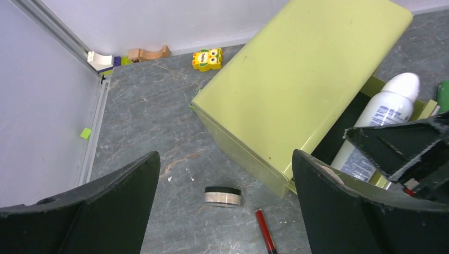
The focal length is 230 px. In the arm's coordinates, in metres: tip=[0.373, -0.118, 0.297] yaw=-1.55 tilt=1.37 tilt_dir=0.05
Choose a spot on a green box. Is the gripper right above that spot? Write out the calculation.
Green box: pixel (296, 79)
Going straight down, the gripper lands at: (256, 212)
Offset right in the image ≈ 0.071 m
Offset up in the image ≈ 0.124 m
Image right, in the arm's axes = (cos(yaw), sin(yaw)) = (cos(-1.55), sin(-1.55)) = (0.021, -1.000)
Image up, in the arm's axes = (-sin(yaw), cos(yaw)) = (1.000, 0.021)
Move = offset right × image right + offset up × image up = 0.071 × (0.021, -1.000) + 0.124 × (1.000, 0.021) = (0.125, -0.068) m
Target = tip + move = (0.373, -0.118) + (0.125, -0.068) = (0.498, -0.186) m
Length of the move = √(0.125² + (-0.068)²) = 0.142 m
Lined up (within 0.02 m)? 0.142 ≥ 0.02, so no
